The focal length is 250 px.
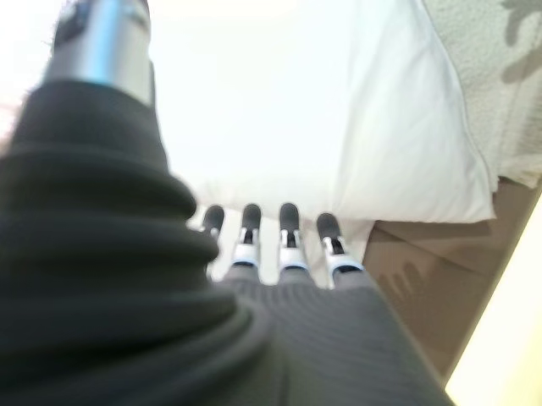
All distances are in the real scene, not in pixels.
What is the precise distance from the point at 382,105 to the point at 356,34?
3.71 inches

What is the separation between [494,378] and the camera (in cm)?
44.7

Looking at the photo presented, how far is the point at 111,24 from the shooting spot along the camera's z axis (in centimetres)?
6.6

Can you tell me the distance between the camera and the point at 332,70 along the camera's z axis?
1.059 ft

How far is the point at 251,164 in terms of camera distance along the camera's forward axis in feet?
1.386

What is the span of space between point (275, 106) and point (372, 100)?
0.455 feet

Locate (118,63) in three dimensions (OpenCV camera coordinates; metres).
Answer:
(-0.033, -0.036, 0.064)

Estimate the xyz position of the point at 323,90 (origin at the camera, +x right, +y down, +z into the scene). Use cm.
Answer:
(9.7, -15.1, 33.1)

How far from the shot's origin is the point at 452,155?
0.931 ft

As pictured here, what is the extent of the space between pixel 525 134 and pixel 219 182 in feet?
1.447

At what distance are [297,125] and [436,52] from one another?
0.169 meters

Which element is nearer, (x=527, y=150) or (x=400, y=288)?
(x=527, y=150)

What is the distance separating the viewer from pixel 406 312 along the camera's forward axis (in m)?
0.432

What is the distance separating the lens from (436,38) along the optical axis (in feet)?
0.900

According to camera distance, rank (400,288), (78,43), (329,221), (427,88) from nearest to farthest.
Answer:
(78,43) < (329,221) < (427,88) < (400,288)

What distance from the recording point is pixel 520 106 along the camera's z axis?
0.968 feet

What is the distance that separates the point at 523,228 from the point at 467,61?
0.812 feet

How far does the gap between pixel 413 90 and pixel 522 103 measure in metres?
0.148

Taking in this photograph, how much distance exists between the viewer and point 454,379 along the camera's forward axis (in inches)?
15.80

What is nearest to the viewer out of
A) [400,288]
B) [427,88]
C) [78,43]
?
[78,43]

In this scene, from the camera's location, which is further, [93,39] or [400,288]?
[400,288]

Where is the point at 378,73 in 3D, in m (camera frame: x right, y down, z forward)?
(0.150, -0.153, 0.292)

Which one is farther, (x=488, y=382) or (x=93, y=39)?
(x=488, y=382)
